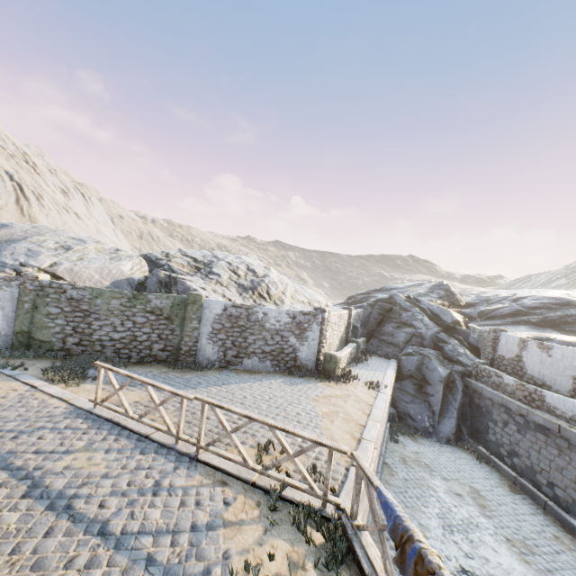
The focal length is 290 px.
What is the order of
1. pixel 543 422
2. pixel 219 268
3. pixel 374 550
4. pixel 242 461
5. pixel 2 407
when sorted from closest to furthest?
pixel 374 550, pixel 242 461, pixel 2 407, pixel 543 422, pixel 219 268

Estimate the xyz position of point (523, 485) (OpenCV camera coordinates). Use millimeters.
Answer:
(9889, 8301, 12102)

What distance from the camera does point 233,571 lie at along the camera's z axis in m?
3.73

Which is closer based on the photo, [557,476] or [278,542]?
[278,542]

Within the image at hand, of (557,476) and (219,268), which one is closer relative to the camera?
(557,476)

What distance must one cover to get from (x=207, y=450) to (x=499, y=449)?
1481 centimetres

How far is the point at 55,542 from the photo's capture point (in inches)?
157

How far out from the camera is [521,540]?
945 cm

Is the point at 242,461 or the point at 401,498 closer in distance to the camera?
the point at 242,461

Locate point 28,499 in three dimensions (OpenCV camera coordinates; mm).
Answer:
(-4177, 3409, 4633)

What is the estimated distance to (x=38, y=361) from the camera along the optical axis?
10867 mm

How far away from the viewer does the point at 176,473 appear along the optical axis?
5.69 meters

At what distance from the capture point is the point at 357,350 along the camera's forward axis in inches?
736

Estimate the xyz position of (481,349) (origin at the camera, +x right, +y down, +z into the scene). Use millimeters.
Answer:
(12595, 4004, 18703)

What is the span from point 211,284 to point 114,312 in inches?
240

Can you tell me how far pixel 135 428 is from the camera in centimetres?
700

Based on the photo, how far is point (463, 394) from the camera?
16.9m

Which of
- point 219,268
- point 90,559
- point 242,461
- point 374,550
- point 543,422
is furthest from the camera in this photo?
point 219,268

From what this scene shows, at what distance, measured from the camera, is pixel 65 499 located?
4.74 metres

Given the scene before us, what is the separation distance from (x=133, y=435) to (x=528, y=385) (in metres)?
16.3

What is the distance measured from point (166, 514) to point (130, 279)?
44.0 ft

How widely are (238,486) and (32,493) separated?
3.38m

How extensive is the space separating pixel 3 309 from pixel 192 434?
1000 cm
